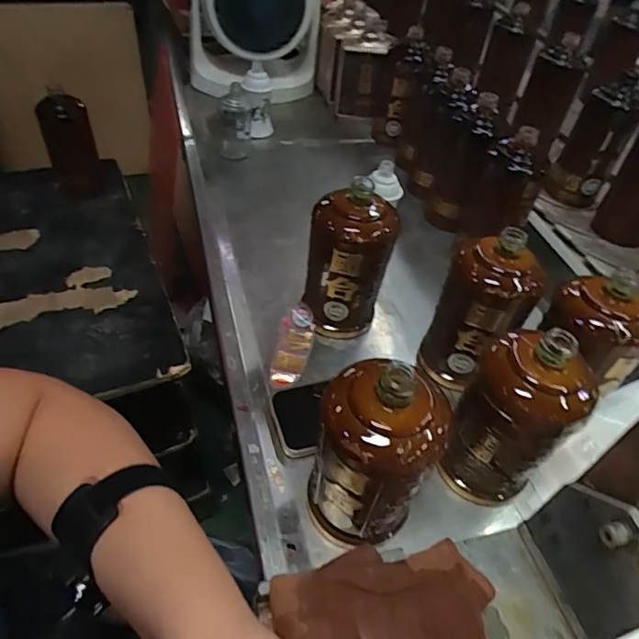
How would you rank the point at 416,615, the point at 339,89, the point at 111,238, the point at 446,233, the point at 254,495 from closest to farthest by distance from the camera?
the point at 416,615, the point at 254,495, the point at 446,233, the point at 111,238, the point at 339,89

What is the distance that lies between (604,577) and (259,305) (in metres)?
0.42

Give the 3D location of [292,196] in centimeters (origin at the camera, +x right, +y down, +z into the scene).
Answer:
(-4.5, -20.4, 85.6)

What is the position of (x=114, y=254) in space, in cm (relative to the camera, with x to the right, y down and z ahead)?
(-33.9, -10.7, 85.0)

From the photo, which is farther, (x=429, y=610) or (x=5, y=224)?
(x=5, y=224)

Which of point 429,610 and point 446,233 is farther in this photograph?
point 446,233

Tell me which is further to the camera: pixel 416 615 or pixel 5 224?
pixel 5 224

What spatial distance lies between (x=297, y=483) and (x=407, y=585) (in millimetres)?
133

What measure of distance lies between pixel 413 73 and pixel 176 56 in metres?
0.64

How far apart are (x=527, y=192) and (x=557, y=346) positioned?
308mm

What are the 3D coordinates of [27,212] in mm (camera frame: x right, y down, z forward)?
(-518, -189, 911)

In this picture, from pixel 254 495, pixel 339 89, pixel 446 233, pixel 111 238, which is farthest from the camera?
pixel 339 89

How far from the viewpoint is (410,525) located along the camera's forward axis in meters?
0.45

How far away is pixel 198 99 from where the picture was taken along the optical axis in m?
0.98

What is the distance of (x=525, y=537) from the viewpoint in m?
0.45

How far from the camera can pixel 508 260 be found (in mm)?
494

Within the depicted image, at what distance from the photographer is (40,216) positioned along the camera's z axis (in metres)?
0.90

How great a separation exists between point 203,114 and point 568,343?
820 millimetres

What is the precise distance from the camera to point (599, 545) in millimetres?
372

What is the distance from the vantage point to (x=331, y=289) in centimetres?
55.7

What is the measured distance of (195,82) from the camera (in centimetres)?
96.1

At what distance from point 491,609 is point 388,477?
0.530 feet

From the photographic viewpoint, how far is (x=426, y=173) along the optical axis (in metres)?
0.81
